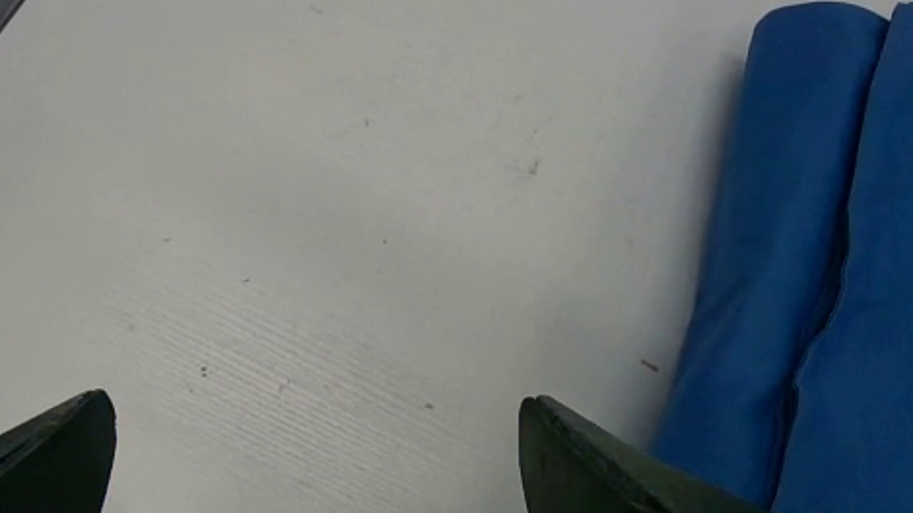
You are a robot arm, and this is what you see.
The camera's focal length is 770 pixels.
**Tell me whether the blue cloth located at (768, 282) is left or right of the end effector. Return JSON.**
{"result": "right"}

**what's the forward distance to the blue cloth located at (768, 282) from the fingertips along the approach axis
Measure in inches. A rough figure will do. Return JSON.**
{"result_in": 6}

